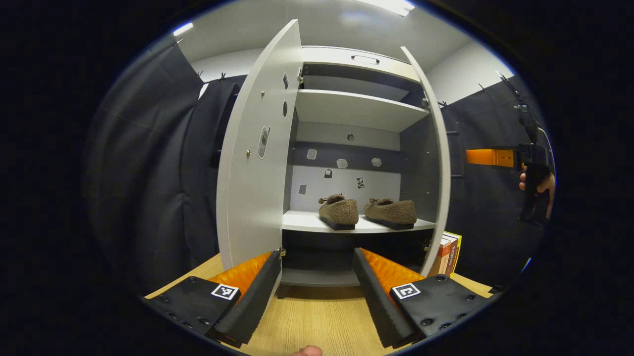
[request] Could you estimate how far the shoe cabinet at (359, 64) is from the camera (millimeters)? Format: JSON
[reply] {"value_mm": 410}
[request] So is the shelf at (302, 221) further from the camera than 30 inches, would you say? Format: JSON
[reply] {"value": false}
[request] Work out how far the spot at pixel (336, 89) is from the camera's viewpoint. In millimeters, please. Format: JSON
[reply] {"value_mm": 576}
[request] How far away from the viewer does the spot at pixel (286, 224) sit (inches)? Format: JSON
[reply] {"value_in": 14.8}
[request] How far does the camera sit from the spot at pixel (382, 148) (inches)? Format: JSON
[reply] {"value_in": 25.2}
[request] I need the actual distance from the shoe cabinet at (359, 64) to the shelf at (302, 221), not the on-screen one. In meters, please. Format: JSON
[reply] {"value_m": 0.642}
